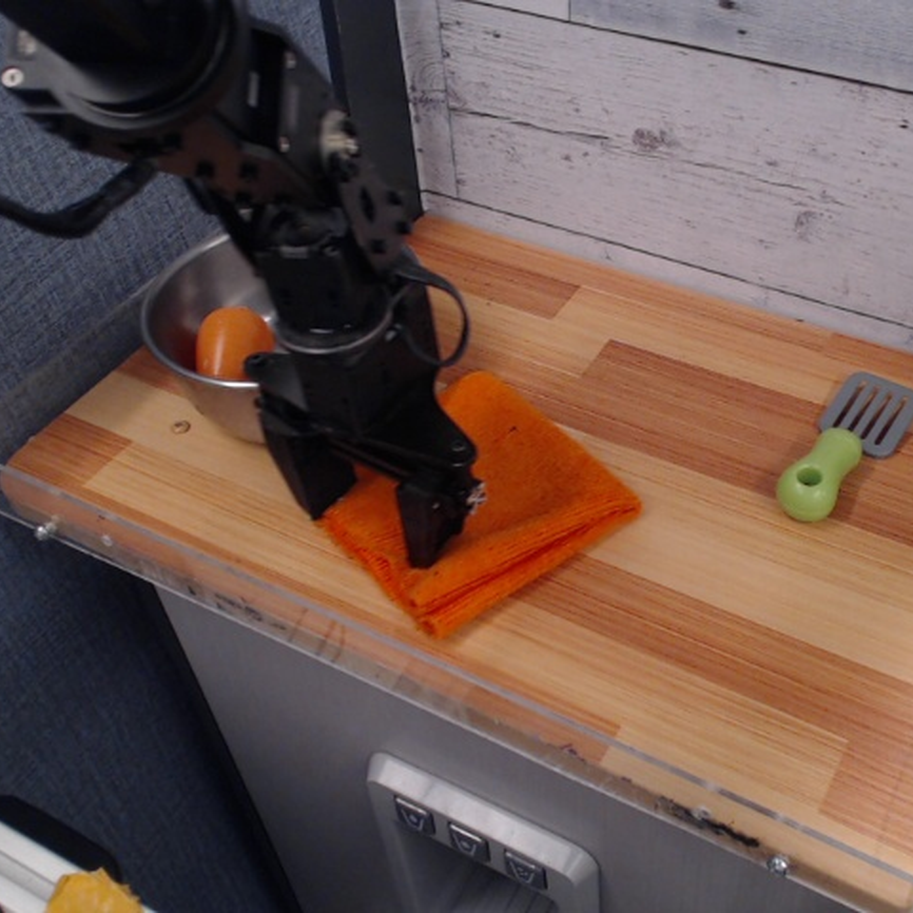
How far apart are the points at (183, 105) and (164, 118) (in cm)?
0.6
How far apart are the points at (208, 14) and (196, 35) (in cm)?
0.7
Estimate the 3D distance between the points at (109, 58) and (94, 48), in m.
0.004
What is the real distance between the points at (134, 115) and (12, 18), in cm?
3.0
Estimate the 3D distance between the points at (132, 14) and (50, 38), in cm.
2.4
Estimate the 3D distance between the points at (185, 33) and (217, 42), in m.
0.008
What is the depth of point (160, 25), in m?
0.235
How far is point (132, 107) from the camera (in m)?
0.251
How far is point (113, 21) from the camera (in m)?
0.225
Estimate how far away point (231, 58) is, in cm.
25.2
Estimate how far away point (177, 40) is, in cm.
24.2
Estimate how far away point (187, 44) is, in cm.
24.5
